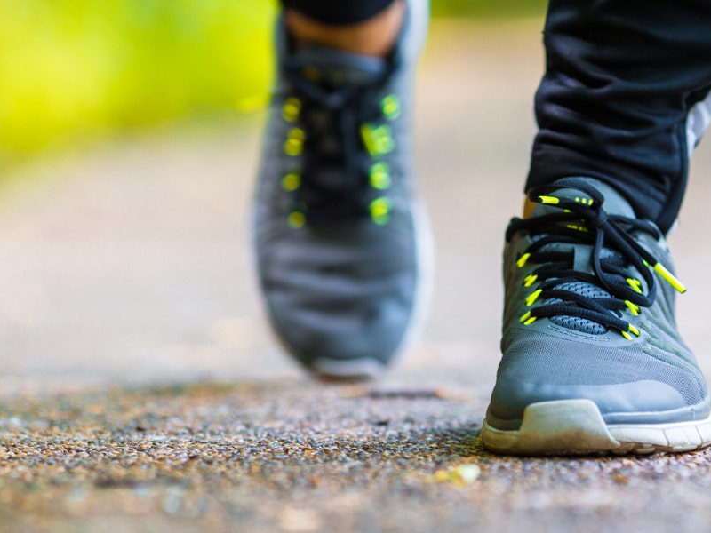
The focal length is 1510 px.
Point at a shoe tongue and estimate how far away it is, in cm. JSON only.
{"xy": [585, 250], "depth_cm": 74.4}
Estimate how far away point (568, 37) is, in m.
0.762
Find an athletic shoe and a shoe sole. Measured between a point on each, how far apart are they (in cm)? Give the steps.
Athletic shoe: at (593, 336), depth ≈ 72.1 cm
Shoe sole: at (593, 434), depth ≈ 68.0 cm
Difference in the image plane ≈ 4.3 cm
Depth difference = 72.1 − 68.0 = 4.1 cm
Total distance = √(difference in the image plane² + depth difference²) = √(4.3² + 4.1²) = 5.9 cm
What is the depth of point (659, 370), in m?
0.716
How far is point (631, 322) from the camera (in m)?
0.733
